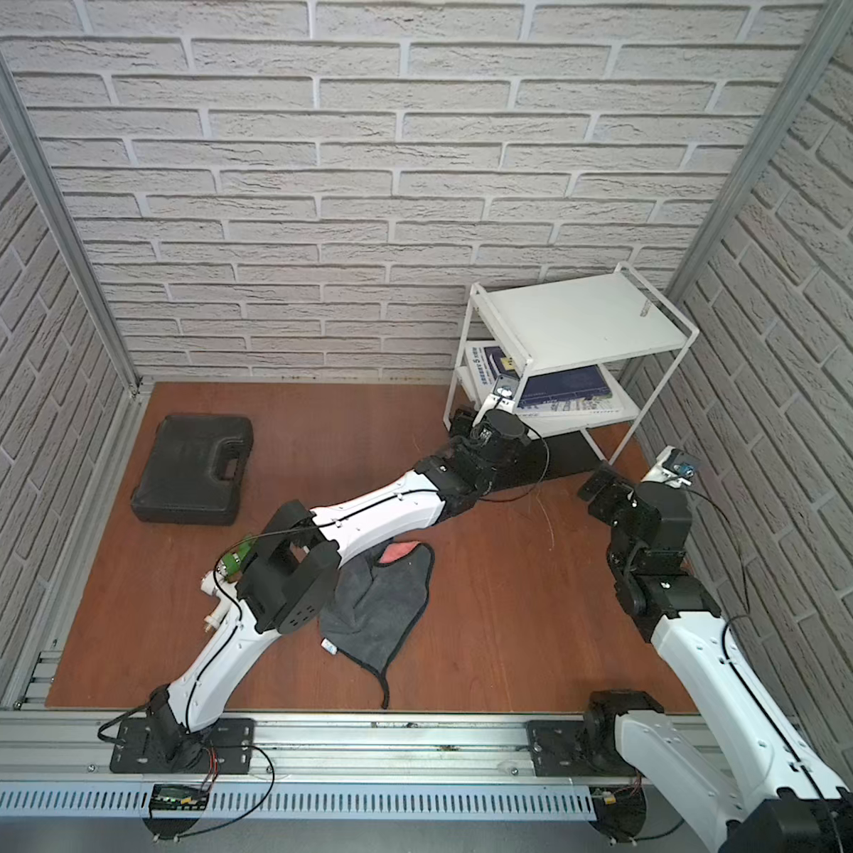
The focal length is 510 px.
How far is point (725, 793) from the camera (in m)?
0.50
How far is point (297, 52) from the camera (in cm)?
75.0
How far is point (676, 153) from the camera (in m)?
0.87
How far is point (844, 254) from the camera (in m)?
0.70
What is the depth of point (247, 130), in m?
0.83
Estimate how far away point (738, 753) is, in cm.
45.4
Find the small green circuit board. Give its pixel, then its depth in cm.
(163, 797), 73.4 cm
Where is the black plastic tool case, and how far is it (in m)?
(168, 471), 1.002 m
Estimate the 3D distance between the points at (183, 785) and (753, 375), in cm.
110.3
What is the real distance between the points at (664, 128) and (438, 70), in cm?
38.7
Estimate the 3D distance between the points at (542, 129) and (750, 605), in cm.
86.5
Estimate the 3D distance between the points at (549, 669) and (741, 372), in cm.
60.8
